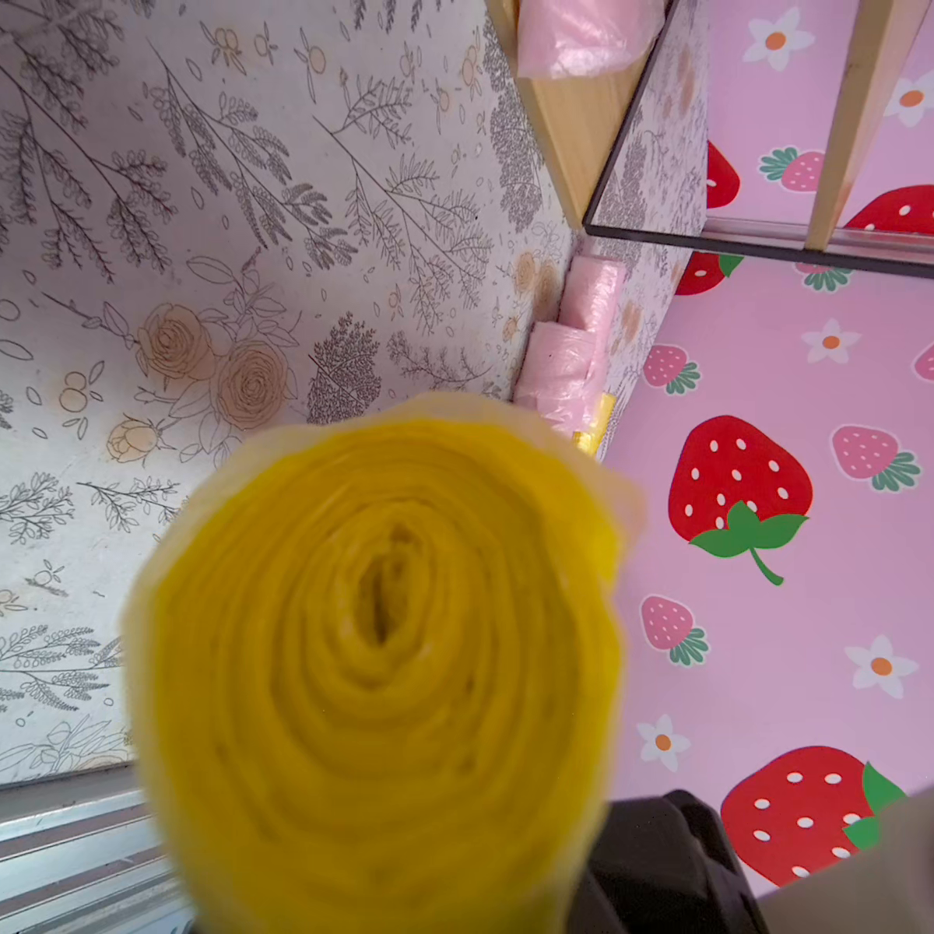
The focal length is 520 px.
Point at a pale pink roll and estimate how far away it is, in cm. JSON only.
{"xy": [559, 352], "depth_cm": 40.9}
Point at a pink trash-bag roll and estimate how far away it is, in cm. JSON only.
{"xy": [580, 36], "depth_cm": 25.9}
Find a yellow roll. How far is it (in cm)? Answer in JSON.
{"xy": [372, 822], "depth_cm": 8.0}
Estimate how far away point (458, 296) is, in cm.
33.2
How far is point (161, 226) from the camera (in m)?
0.183
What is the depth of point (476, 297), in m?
0.351
